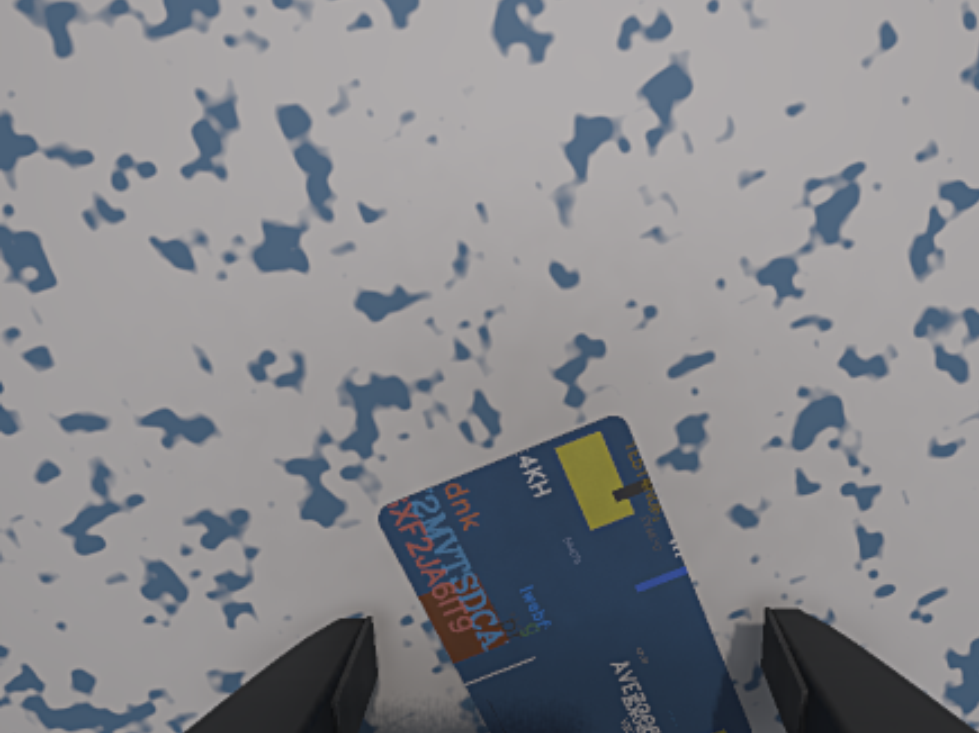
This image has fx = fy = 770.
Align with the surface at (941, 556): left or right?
That's right.
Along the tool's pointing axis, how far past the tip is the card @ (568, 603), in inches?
0.4 inches along the approach axis.
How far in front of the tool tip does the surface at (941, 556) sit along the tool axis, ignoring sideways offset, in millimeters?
15 millimeters.
